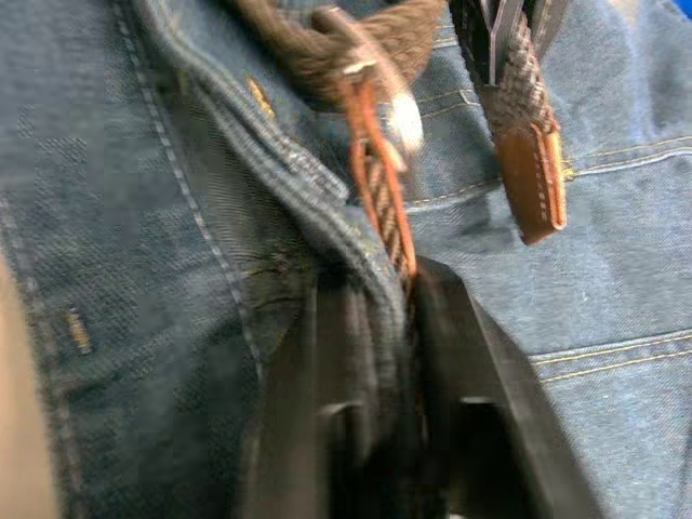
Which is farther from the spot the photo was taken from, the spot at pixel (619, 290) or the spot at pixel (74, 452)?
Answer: the spot at pixel (619, 290)
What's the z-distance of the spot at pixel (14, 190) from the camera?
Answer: about 8.6 cm
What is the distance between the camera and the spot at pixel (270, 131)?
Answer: about 8.0 cm
